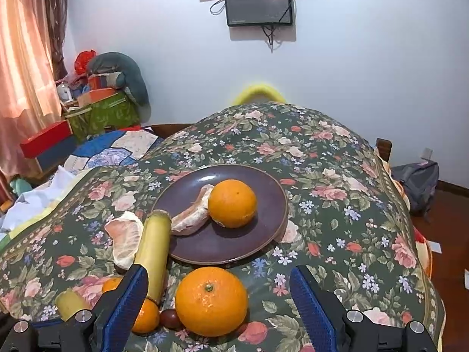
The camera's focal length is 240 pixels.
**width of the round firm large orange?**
~6.4 centimeters

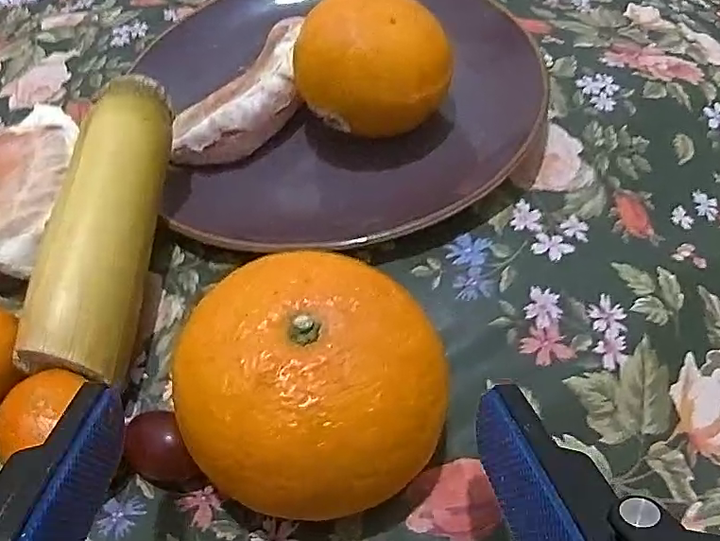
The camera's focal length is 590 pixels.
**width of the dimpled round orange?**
~6.3 centimeters

